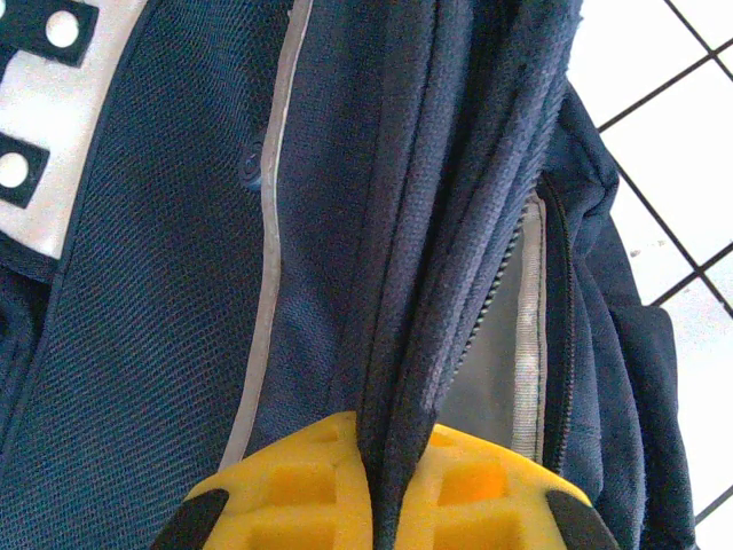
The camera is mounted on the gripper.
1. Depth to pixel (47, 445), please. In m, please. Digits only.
0.154
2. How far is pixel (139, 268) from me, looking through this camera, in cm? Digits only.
15.7
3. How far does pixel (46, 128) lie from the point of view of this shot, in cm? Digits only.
16.0
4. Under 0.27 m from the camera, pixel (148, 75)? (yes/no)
yes
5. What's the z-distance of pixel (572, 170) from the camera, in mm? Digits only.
232
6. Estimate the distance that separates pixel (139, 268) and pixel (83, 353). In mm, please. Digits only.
36
